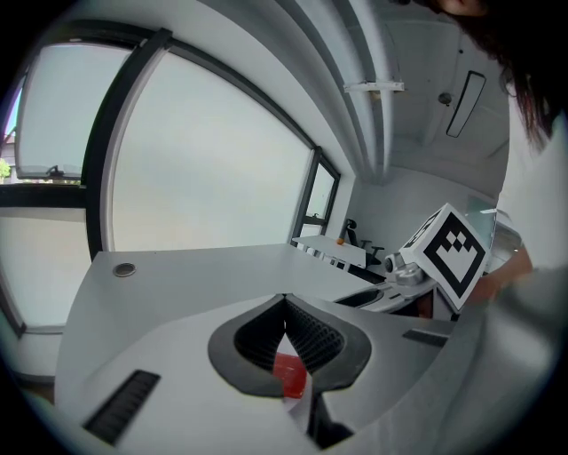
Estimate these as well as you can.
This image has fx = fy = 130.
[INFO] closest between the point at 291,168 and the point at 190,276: the point at 190,276
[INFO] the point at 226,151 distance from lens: 0.76 metres
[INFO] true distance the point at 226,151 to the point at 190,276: 0.78 metres
